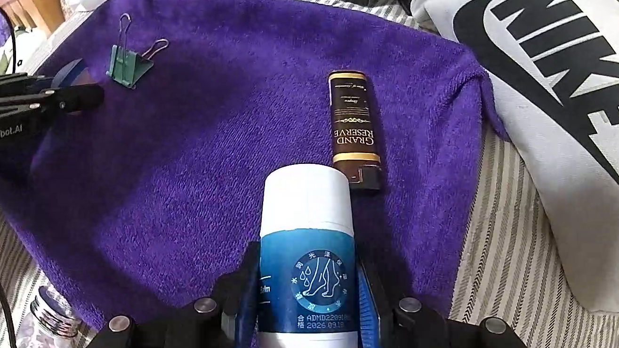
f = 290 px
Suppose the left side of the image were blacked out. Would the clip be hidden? yes
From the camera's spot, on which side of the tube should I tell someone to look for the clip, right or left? left
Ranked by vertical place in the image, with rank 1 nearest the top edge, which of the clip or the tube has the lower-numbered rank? the clip
